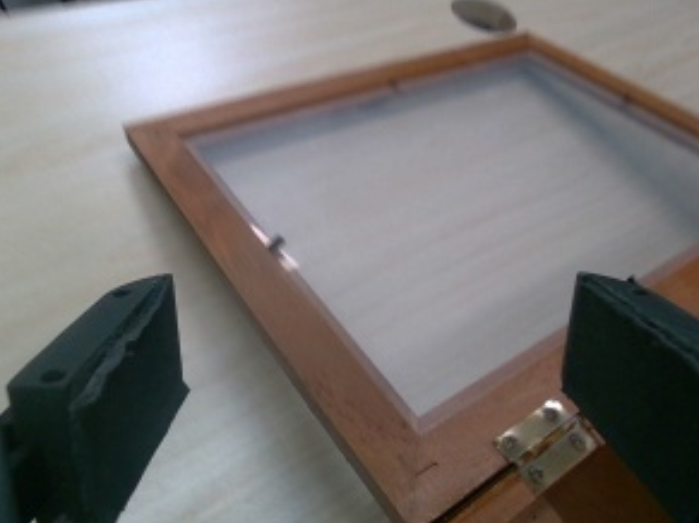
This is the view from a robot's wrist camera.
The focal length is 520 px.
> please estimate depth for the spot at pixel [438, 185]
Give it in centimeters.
26.2 cm
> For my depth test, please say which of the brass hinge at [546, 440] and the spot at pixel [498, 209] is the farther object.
the spot at pixel [498, 209]
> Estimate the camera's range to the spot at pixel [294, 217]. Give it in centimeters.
23.1 cm
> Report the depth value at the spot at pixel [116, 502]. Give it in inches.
2.7 in
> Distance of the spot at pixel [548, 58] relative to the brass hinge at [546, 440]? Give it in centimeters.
29.1 cm
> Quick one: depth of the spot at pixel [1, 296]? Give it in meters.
0.181 m
